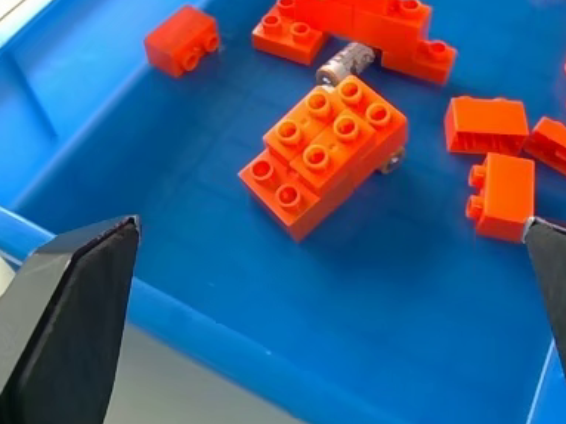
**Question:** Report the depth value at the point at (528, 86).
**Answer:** around 250 mm

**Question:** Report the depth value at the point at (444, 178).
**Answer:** around 227 mm

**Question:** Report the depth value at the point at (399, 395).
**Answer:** around 185 mm

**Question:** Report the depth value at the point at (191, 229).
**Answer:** around 216 mm

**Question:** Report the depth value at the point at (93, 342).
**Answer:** around 80 mm

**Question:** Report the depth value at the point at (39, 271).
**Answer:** around 75 mm

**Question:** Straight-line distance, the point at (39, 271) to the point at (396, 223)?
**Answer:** around 160 mm

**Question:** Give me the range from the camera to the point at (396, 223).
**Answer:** around 217 mm

